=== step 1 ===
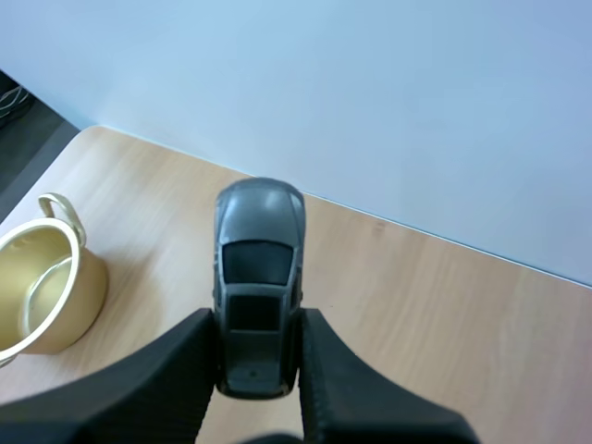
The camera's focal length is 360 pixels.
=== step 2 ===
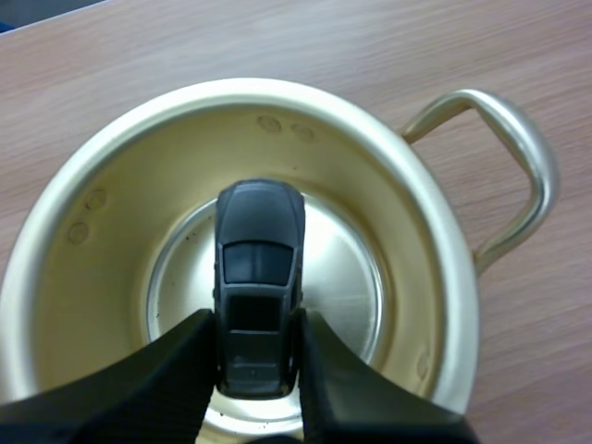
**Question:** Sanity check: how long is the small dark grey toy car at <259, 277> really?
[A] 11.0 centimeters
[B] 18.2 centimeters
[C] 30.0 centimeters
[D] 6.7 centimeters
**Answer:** D

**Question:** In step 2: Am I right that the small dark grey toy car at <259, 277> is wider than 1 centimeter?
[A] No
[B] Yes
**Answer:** B

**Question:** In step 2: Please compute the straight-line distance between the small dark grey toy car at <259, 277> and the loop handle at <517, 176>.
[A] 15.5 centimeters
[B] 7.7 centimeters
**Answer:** A

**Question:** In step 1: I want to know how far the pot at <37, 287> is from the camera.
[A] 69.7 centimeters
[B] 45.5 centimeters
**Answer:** B

